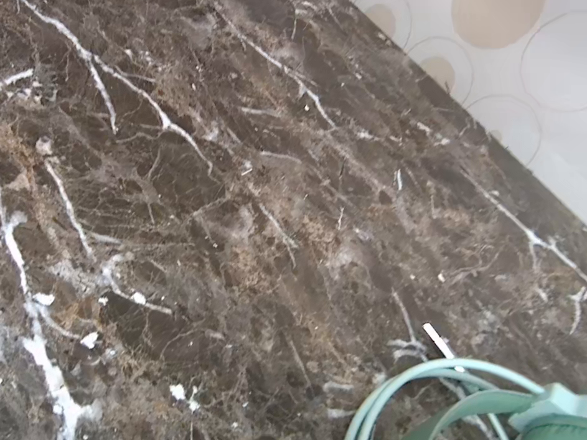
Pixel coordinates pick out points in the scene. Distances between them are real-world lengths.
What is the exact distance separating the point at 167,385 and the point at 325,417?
0.108m

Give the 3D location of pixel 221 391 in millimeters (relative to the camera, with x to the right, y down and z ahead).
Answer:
(-47, 104, 266)

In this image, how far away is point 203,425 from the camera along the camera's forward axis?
25.2cm

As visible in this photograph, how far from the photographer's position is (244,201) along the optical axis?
35.2 cm

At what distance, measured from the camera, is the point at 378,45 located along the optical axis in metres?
0.572

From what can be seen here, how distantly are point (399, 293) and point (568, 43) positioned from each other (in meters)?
0.358

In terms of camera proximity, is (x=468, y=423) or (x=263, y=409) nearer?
(x=263, y=409)

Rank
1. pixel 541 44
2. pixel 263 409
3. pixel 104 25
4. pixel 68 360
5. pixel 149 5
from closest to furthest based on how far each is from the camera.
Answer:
1. pixel 68 360
2. pixel 263 409
3. pixel 104 25
4. pixel 149 5
5. pixel 541 44

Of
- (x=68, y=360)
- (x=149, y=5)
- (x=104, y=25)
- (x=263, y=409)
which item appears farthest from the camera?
(x=149, y=5)

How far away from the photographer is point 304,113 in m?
0.441

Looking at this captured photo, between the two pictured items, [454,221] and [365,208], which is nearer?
[365,208]

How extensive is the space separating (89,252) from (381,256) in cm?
24.0

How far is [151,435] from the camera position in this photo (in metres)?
0.238

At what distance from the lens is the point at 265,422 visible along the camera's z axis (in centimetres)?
26.8

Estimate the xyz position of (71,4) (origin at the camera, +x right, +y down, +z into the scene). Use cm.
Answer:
(-22.1, -20.1, 39.6)

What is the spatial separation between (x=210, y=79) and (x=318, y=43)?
16.9 cm

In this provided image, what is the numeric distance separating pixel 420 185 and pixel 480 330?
0.145m

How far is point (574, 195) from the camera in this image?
562 millimetres

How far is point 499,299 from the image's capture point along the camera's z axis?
1.337 feet

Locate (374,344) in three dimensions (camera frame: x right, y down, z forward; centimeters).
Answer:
(6.0, 9.0, 33.0)

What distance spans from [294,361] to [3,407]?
0.180 m

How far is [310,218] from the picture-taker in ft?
1.213
